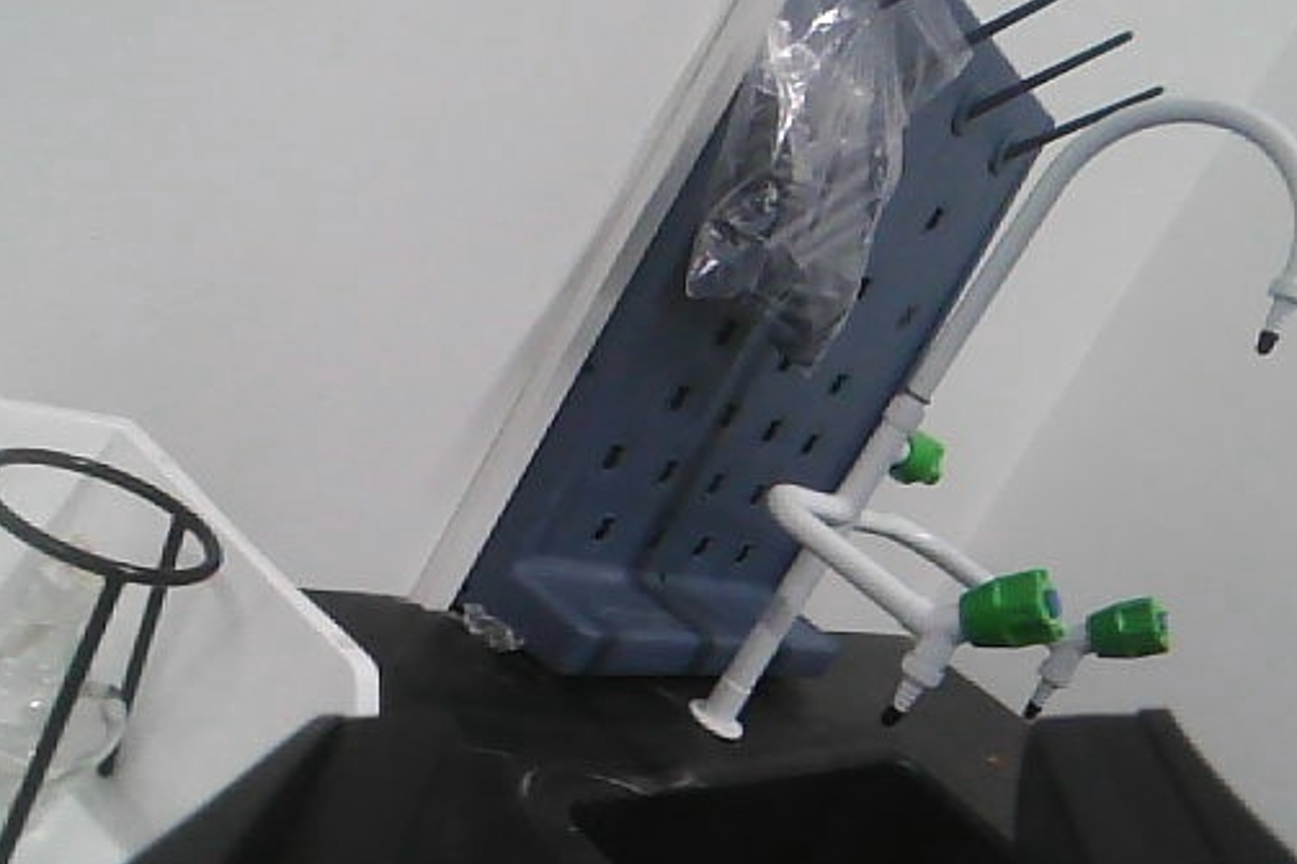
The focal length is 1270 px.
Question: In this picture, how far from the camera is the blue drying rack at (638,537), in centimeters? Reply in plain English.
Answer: Estimated at 94 centimetres.

